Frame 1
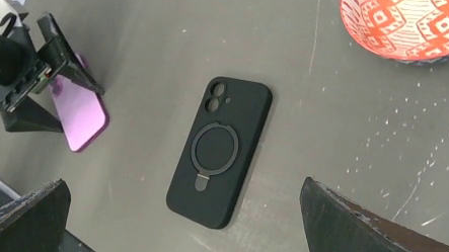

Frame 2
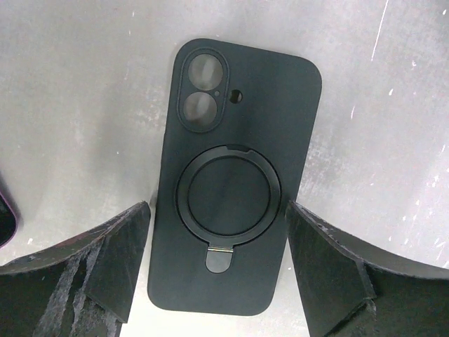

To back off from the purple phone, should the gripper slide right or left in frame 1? Right.
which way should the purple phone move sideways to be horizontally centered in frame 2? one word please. Right.
